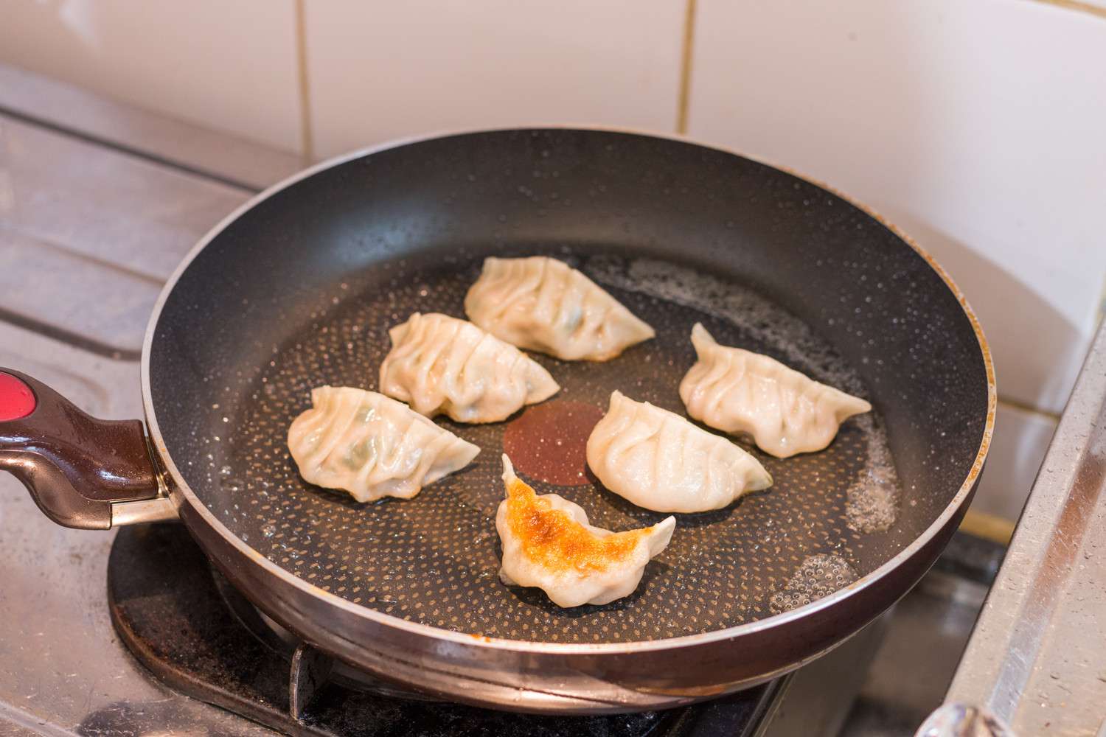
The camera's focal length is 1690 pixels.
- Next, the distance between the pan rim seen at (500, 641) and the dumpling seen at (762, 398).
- About 7.4 in
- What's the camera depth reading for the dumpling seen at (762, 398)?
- About 26.0 in
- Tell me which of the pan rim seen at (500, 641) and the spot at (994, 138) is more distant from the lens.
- The spot at (994, 138)
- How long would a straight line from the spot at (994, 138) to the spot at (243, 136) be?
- About 14.7 in
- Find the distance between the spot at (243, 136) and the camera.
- About 33.3 in
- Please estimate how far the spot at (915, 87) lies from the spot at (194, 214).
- About 13.0 in
